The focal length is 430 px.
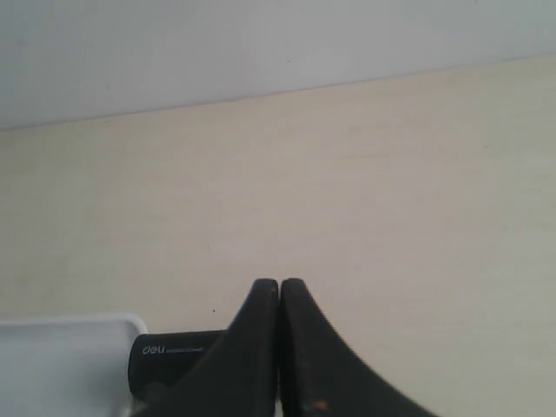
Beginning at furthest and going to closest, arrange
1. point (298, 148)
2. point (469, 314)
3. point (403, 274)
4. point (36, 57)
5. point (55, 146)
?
point (55, 146) → point (36, 57) → point (298, 148) → point (403, 274) → point (469, 314)

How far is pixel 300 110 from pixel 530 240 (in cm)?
29.0

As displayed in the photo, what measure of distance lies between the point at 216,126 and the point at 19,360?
1.056ft

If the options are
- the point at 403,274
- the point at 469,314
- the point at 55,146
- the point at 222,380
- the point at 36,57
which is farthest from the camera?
the point at 55,146

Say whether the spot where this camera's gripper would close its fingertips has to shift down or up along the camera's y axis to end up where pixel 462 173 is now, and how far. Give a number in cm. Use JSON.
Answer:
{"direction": "up", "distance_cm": 4.9}

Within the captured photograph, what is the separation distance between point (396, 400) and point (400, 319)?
0.888 ft

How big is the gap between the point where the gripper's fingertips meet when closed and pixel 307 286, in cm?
24.0

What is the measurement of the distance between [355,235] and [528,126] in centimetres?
21.0

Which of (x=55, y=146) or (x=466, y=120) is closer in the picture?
(x=466, y=120)

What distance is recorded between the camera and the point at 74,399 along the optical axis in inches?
13.10

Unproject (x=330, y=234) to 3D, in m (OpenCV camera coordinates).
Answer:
(0.048, 0.039, 0.386)

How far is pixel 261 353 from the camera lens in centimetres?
8.0

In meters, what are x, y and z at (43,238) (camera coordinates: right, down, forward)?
(-0.253, 0.051, 0.469)

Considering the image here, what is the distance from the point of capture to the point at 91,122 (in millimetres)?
622

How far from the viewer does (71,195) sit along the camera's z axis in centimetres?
51.0

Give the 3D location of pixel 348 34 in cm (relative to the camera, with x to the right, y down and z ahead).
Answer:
(8.1, -17.8, 48.6)

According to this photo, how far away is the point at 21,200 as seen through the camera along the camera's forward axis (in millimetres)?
527

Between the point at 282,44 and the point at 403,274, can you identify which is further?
the point at 282,44

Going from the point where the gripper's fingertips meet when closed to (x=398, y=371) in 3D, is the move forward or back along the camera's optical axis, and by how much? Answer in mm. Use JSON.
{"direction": "forward", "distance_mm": 173}

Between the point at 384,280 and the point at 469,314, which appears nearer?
the point at 469,314

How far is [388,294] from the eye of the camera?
0.333 meters

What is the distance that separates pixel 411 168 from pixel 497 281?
0.453 ft

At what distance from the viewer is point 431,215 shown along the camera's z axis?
0.376 m

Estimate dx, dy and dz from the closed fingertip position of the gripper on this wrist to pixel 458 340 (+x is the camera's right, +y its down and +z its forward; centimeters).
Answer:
(12.6, 7.1, 17.8)

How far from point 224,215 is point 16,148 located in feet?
1.243

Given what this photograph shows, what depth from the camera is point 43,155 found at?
0.590 m

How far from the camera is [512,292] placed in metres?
0.314
